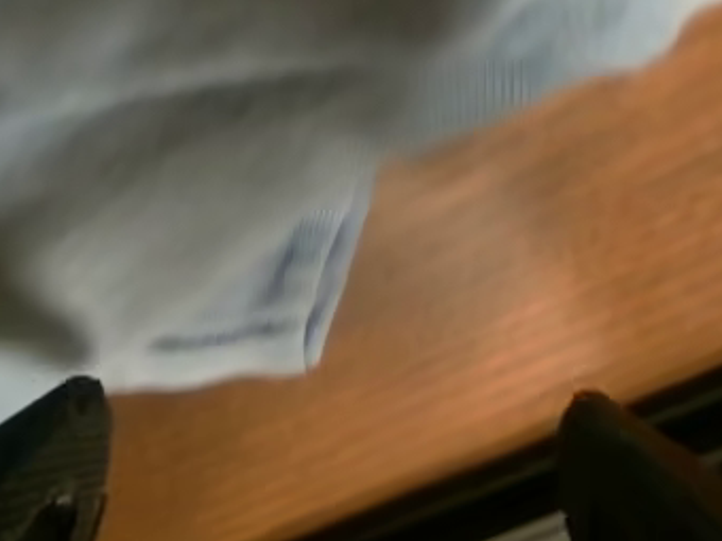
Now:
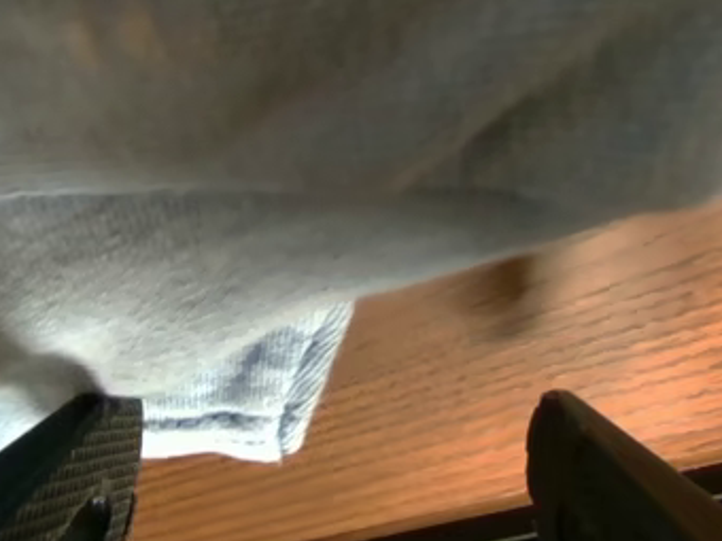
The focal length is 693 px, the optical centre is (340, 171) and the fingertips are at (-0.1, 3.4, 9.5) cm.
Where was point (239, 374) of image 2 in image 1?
[273, 277]
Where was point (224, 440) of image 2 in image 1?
[256, 354]
